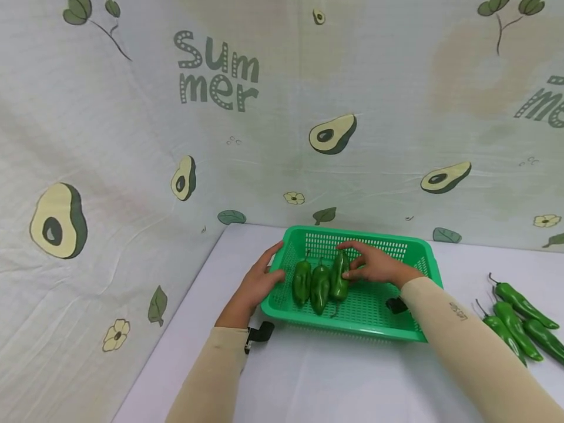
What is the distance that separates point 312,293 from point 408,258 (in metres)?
0.253

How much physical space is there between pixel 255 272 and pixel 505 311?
54.2cm

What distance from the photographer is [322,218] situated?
757 mm

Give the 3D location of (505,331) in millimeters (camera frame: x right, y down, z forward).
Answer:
(442, 266, 490)

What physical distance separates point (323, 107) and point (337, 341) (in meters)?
0.516

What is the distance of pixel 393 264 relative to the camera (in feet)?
1.677

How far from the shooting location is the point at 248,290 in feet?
1.663

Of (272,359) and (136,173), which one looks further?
(272,359)

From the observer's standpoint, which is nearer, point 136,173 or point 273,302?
point 136,173

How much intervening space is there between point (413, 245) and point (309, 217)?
0.949 feet

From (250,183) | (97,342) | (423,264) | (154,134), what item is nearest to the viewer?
(97,342)

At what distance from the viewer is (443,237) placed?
72.3 centimetres

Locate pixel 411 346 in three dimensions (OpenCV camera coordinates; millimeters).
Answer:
(264, 305, 523)

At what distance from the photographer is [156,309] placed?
56.3 cm

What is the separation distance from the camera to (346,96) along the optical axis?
472 millimetres

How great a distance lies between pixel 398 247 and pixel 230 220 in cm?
48.7

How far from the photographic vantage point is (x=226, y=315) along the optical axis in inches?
19.19

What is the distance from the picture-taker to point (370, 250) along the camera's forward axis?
57.0 cm

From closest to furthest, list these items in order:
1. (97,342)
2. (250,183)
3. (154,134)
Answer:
(97,342)
(154,134)
(250,183)

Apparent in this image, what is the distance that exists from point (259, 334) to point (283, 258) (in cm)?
17.9

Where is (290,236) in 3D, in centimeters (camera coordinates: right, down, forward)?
(2.2, 6.9, 65.5)

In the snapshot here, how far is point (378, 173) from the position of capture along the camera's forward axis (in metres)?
0.590

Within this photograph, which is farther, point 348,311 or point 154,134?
point 348,311
